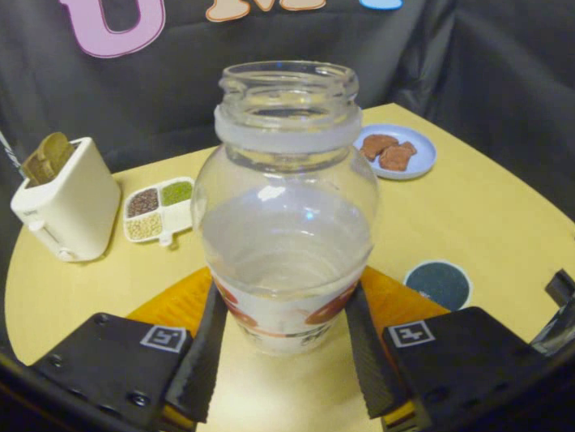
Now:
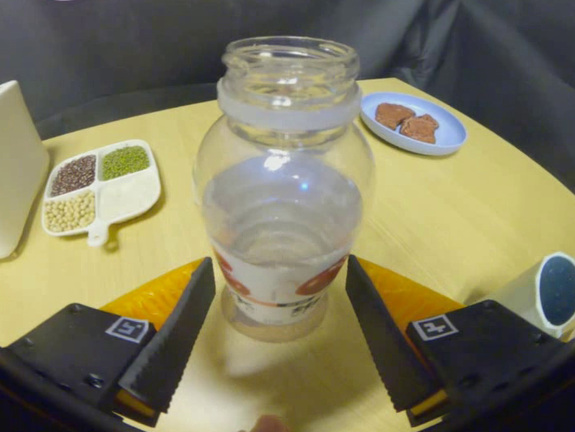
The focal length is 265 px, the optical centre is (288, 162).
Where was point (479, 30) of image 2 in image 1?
[475, 43]
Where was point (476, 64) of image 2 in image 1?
[475, 77]
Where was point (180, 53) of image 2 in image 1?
[209, 100]
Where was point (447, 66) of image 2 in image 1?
[448, 82]
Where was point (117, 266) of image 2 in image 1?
[178, 261]
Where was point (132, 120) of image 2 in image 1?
[179, 158]
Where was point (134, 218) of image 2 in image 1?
[188, 228]
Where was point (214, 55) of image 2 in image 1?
hidden
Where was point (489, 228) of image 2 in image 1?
[434, 235]
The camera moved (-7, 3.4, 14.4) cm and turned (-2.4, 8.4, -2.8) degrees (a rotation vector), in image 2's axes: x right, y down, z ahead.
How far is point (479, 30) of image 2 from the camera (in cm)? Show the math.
In image 1: (475, 43)
Lens distortion: too large to triangulate
Depth ≈ 66.3 cm
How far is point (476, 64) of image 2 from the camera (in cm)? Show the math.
In image 1: (475, 77)
Lens distortion: too large to triangulate
Depth ≈ 73.2 cm
